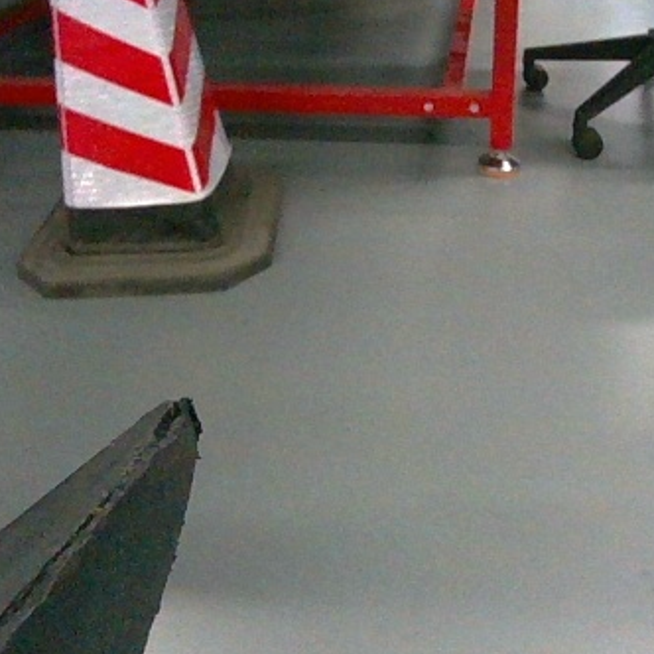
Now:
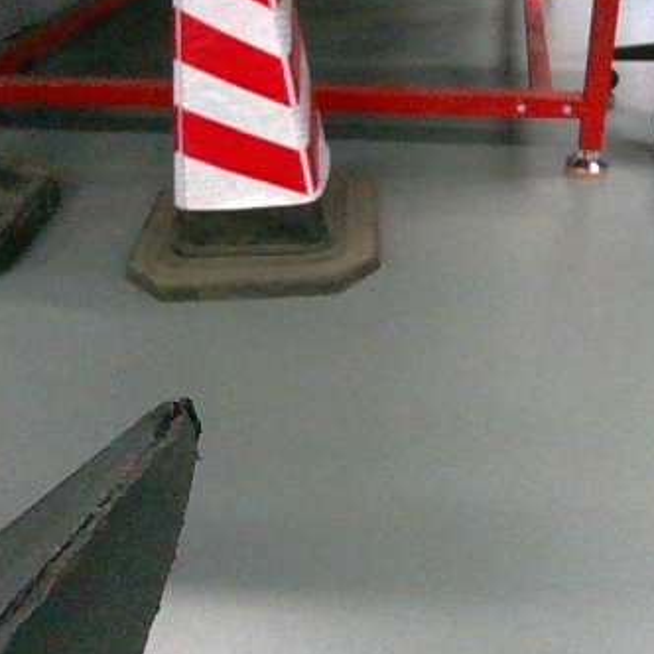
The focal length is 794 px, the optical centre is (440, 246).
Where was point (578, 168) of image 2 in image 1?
[490, 167]
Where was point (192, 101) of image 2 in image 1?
[73, 99]
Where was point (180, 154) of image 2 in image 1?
[66, 153]
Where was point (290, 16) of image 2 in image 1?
[174, 15]
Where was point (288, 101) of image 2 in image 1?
[170, 100]
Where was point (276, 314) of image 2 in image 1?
[159, 311]
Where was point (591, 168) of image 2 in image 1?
[503, 167]
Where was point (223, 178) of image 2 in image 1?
[109, 176]
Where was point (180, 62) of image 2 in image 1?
[60, 61]
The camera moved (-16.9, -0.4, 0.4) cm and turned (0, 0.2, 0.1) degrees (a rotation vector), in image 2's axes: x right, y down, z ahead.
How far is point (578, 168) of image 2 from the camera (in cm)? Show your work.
Same point in image 1: (490, 167)
Lens distortion: small
Without the rotation = (490, 167) rotated by (0, -0.2, -0.1) degrees = (487, 167)
Disparity in x = 487 − 578 = -91 px
Pixels from centre = 487 − 440 = 47 px
Depth = (focal length × move right − pixels from centre × move ahead) ÷ disparity = (794 × (-16.9) − 47 × 0.4) ÷ (-91) = (-13418.6 − 18.8) ÷ (-91) = -13437.4 ÷ (-91) = 147.7 cm
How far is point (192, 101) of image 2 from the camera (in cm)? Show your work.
Same point in image 1: (73, 99)
Lens distortion: small
Without the rotation = (73, 99) rotated by (0, -0.2, -0.1) degrees = (69, 99)
Disparity in x = 69 − 192 = -123 px
Pixels from centre = 69 − 440 = -371 px
Depth = (focal length × move right − pixels from centre × move ahead) ÷ disparity = (794 × (-16.9) − (-371) × 0.4) ÷ (-123) = (-13418.6 − (-148.4)) ÷ (-123) = -13270.2 ÷ (-123) = 107.9 cm
